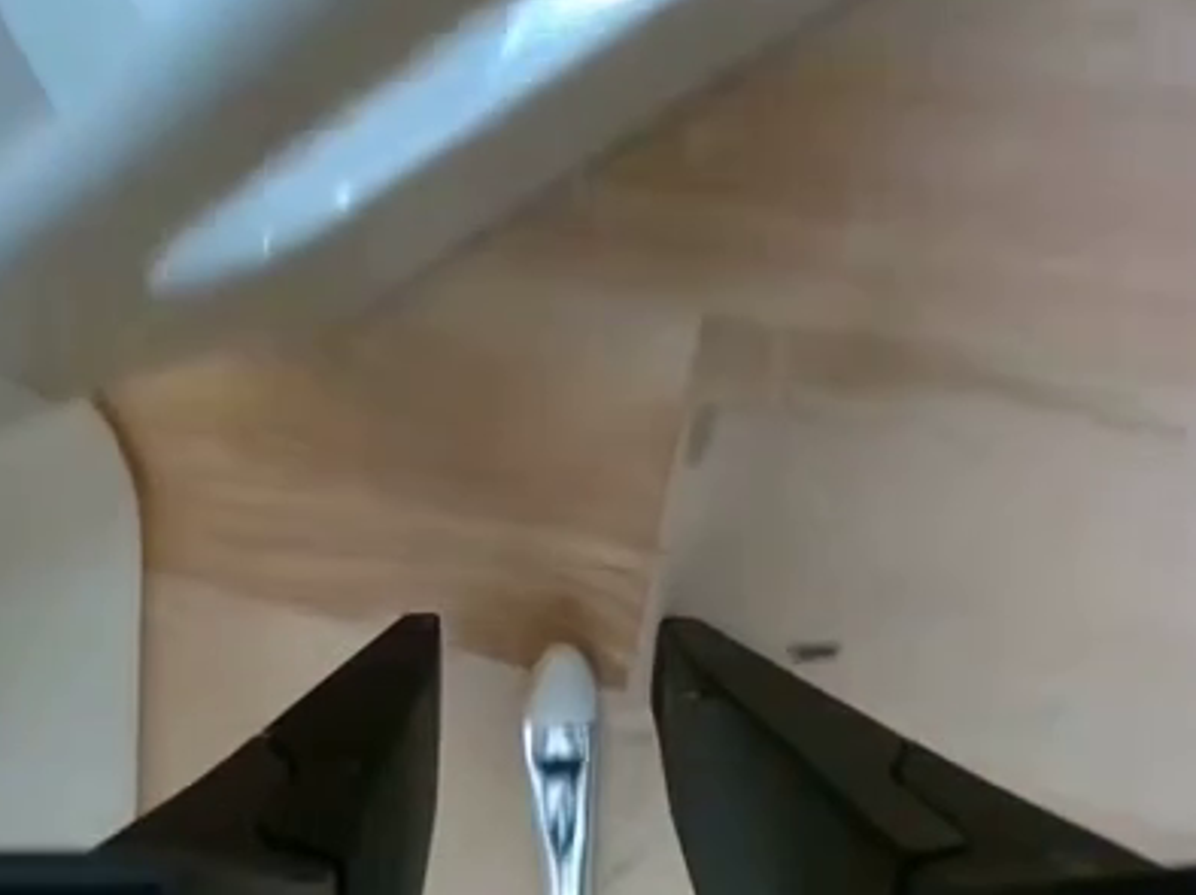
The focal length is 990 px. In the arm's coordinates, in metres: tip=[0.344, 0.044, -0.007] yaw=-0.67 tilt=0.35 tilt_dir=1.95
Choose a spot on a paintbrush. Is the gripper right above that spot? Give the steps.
Paintbrush: pixel (557, 802)
Spot straight below the gripper: (570, 631)
Error right in the picture ≈ -0.001 m
Error up in the picture ≈ -0.021 m
Picture right, in the arm's axes = (cos(yaw), sin(yaw)) = (cos(-0.67), sin(-0.67)) = (0.784, -0.621)
Picture up, in the arm's axes = (-sin(yaw), cos(yaw)) = (0.621, 0.784)
Move = error right · picture right + error up · picture up = -0.001 · (0.784, -0.621) + (-0.021) · (0.621, 0.784) = (-0.014, -0.016) m
Goal = tip + move = (0.344, 0.044) + (-0.014, -0.016) = (0.330, 0.028) m
Length of the move = √((-0.014)² + (-0.016)²) = 0.021 m
Lined up (within 0.02 m)? 0.021 ≥ 0.02, so no
